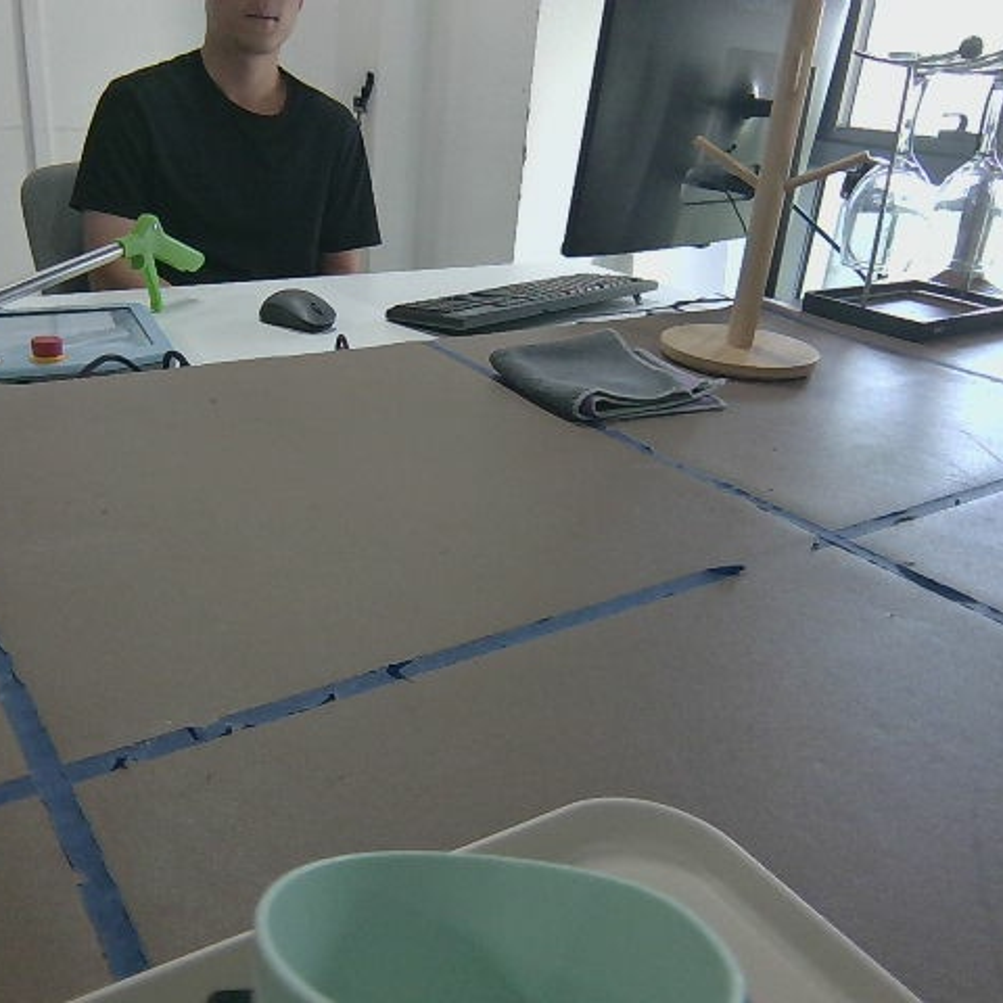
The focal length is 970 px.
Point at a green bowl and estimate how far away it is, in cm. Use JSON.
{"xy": [366, 928], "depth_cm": 18.0}
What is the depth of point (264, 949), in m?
0.153
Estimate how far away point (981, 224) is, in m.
1.120
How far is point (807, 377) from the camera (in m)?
0.793
